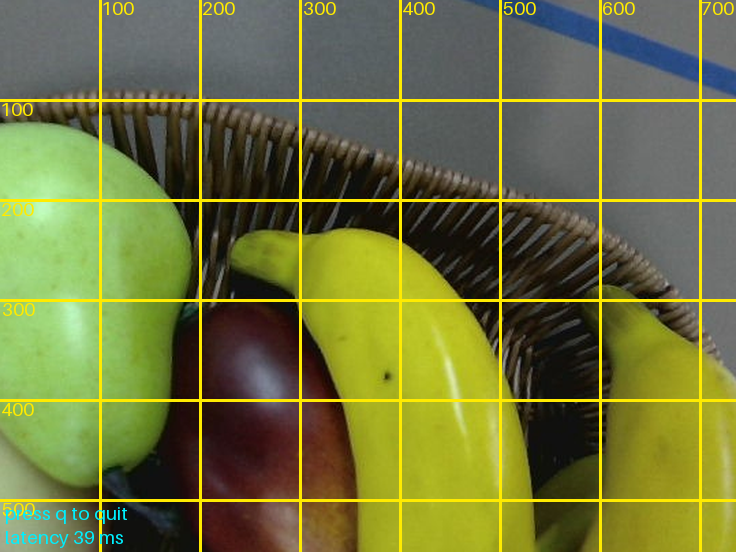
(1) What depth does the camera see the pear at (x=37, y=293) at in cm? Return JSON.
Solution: {"answer_cm": 13}
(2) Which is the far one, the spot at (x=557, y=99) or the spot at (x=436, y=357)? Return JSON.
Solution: {"answer": "spot at (x=557, y=99)"}
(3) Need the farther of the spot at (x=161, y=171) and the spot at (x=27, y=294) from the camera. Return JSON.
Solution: {"answer": "spot at (x=161, y=171)"}
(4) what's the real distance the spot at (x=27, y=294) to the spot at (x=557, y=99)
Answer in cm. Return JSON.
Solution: {"answer_cm": 20}
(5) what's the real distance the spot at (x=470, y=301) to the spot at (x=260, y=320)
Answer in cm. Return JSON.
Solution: {"answer_cm": 9}
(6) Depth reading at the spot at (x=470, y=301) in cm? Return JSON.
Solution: {"answer_cm": 23}
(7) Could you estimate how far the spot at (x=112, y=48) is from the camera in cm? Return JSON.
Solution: {"answer_cm": 21}
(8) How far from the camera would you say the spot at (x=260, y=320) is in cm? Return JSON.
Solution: {"answer_cm": 17}
